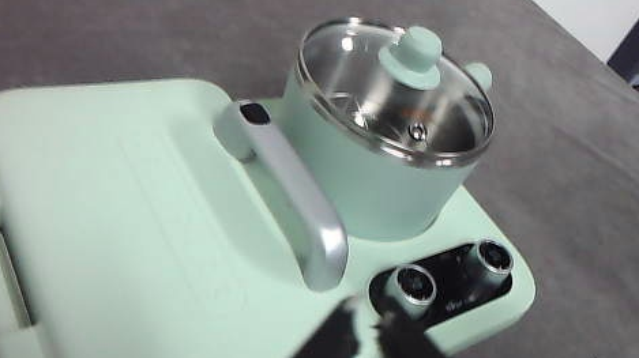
Prompt: How far ahead of the fingertips, in the direction they point, is the chrome handle seen at column 308, row 219?
Response: Approx. 21.7 cm.

Prompt: Is the target, the chrome handle seen at column 308, row 219, left or right of where the fingers are?
Response: Looks like left.

